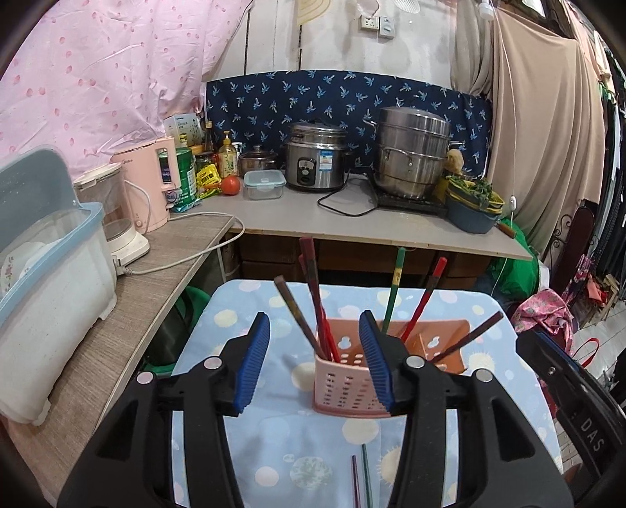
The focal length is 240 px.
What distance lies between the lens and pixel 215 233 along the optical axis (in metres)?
0.570

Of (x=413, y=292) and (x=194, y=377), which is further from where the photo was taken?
(x=413, y=292)

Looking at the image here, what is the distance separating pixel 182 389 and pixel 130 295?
42.6cm

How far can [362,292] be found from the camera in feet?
1.652

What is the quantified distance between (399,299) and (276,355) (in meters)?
0.279

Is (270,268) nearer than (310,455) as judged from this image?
No

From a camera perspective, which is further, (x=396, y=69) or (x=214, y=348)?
(x=396, y=69)

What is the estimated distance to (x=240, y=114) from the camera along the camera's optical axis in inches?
39.78

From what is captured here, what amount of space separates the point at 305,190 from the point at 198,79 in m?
0.748

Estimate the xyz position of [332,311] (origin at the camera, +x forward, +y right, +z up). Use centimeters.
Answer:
(45.7, 3.7, -11.2)

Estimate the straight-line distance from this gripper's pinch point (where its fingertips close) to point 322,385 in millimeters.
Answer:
159

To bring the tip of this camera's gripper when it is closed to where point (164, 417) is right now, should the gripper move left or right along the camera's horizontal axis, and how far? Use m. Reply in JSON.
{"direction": "left", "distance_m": 0.052}

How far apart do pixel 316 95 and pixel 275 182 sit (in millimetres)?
511

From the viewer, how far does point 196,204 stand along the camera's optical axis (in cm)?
78.0

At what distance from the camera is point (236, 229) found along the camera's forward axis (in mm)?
656

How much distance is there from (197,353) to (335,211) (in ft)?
1.929

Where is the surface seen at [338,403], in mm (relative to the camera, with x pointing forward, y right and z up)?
(265, 32, -193)

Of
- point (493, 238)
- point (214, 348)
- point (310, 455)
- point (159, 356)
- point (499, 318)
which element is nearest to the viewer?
point (499, 318)

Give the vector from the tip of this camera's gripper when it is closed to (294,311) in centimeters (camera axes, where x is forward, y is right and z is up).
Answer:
(5.0, -1.4, -1.0)

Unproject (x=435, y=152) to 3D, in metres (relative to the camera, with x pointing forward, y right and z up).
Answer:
(0.702, 0.422, 0.349)

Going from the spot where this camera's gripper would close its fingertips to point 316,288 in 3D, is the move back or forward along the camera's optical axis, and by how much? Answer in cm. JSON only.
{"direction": "forward", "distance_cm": 10.2}

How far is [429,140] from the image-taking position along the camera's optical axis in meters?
0.674

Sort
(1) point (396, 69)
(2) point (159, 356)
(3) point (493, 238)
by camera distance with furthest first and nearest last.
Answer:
(1) point (396, 69), (3) point (493, 238), (2) point (159, 356)

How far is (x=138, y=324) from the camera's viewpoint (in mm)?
308

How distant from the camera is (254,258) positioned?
0.849 m

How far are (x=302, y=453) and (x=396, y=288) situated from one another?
245mm

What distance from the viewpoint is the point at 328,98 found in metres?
0.931
